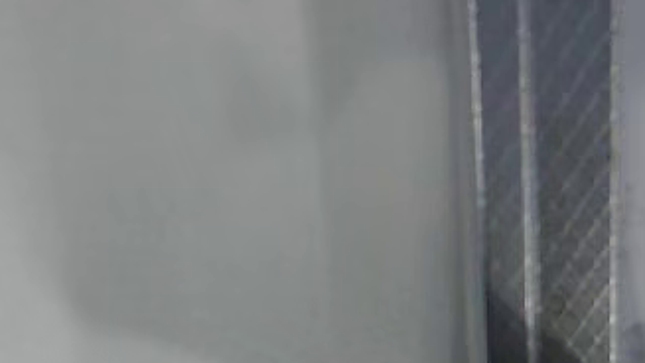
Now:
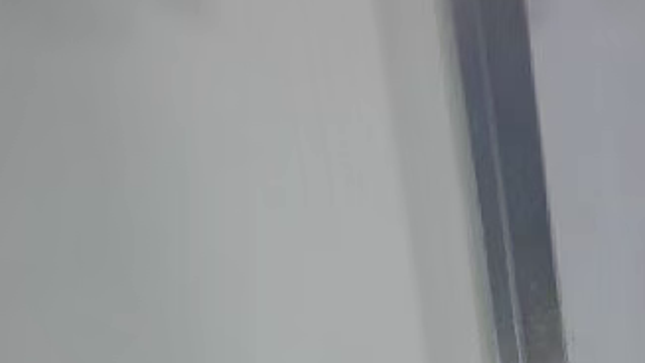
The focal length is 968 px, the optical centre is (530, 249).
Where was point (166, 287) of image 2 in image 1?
out of view
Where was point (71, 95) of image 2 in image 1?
out of view
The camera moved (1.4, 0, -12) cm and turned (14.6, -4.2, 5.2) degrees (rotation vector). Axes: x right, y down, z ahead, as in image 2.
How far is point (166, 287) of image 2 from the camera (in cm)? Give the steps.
Same point in image 1: out of view, so can't triangulate
Depth ≈ 22.8 cm
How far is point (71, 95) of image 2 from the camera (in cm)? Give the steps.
Same point in image 1: out of view, so can't triangulate
Depth ≈ 22.1 cm
